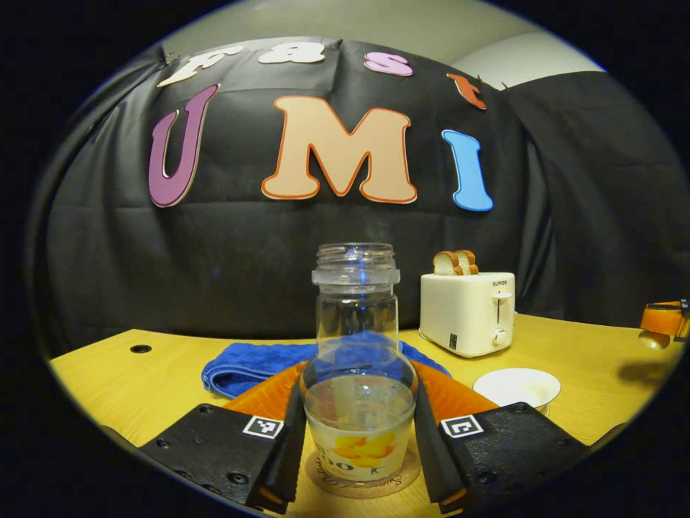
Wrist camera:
Along the viewing axis, the spot at column 263, row 153 lies beyond the spot at column 361, row 280 by thirty-three centimetres.
Along the viewing axis, the spot at column 317, row 103 lies beyond the spot at column 267, row 383 by thirty-four centimetres.
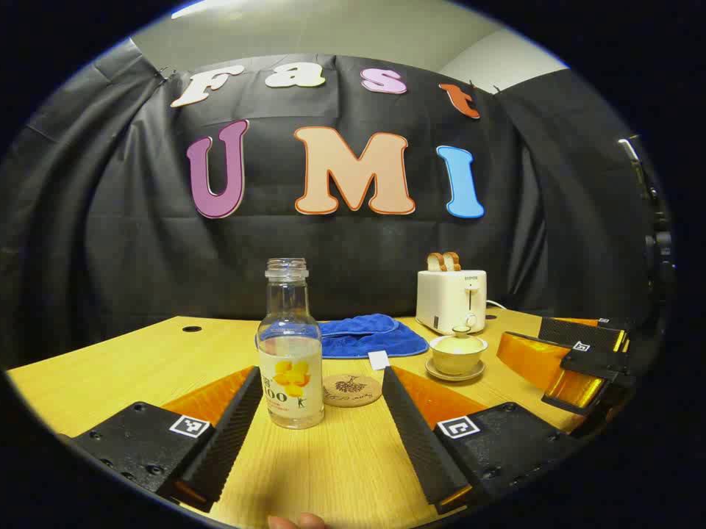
Along the viewing axis, the spot at column 266, row 237 lies beyond the spot at column 230, row 397 by fifty-two centimetres.
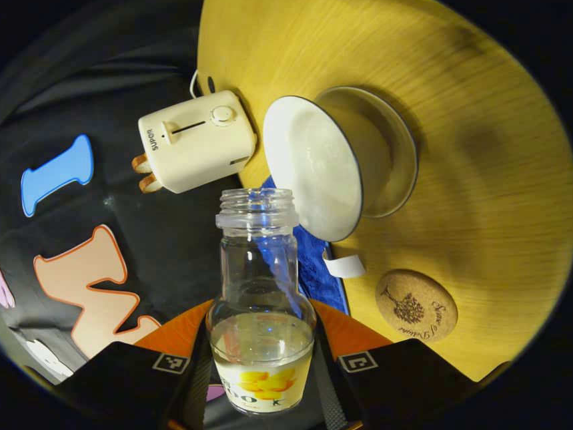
Along the viewing axis, the spot at column 387, row 312 lies beyond the spot at column 158, row 348 by thirteen centimetres.
